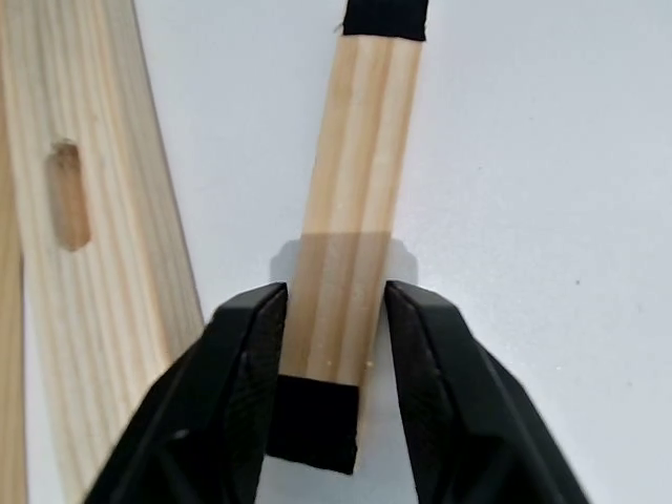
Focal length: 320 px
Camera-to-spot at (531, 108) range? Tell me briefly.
Depth: 0.102 m.
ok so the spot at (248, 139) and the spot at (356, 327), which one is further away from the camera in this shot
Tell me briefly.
The spot at (248, 139) is the farther one.
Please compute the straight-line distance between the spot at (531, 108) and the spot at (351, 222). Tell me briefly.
About 0.069 m, straight-line.
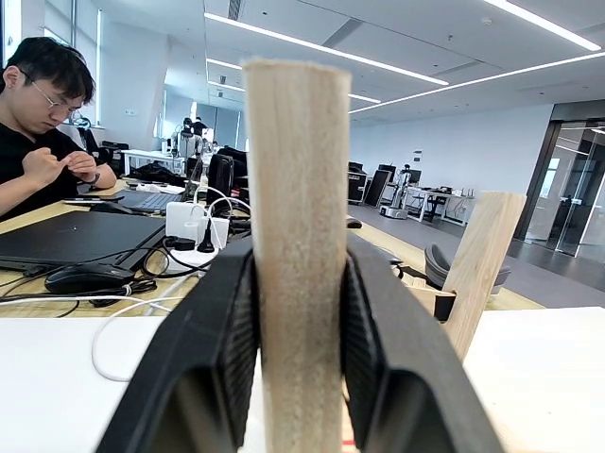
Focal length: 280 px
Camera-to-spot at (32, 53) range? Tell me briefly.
Depth: 0.763 m.
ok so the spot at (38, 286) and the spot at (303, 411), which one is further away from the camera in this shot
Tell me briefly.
The spot at (38, 286) is the farther one.
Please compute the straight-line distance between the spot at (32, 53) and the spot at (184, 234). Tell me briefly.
About 0.719 m, straight-line.
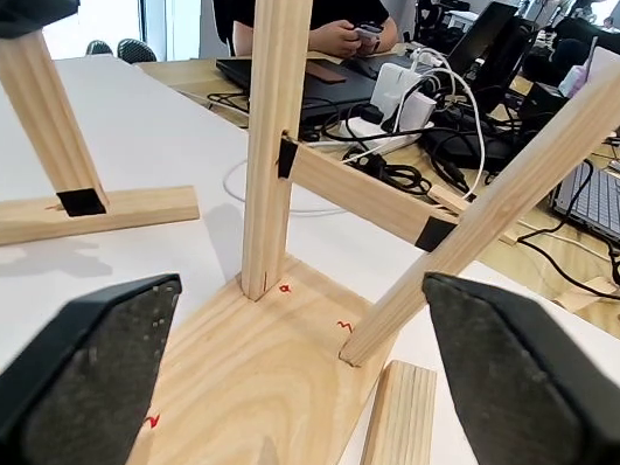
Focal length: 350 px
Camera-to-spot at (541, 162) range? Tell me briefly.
Depth: 0.170 m.
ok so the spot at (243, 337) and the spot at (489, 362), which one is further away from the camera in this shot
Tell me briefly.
The spot at (243, 337) is the farther one.
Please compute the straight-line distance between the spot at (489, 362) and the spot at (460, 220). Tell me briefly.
About 0.150 m, straight-line.
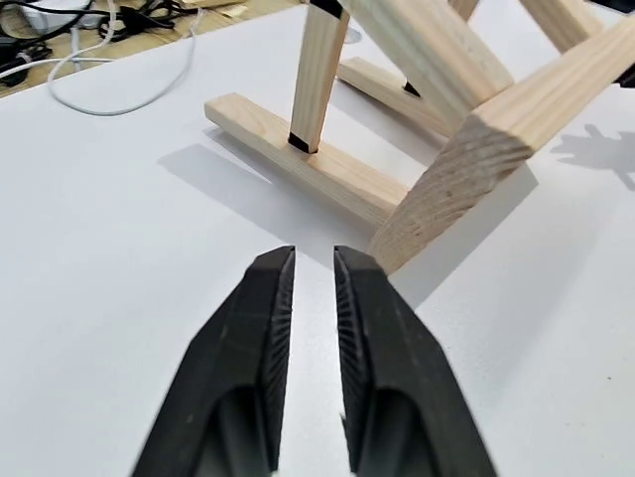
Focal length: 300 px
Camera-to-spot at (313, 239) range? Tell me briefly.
Depth: 0.229 m.
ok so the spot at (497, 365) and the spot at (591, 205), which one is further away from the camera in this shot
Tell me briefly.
The spot at (591, 205) is the farther one.
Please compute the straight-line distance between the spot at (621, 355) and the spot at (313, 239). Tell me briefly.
About 0.221 m, straight-line.
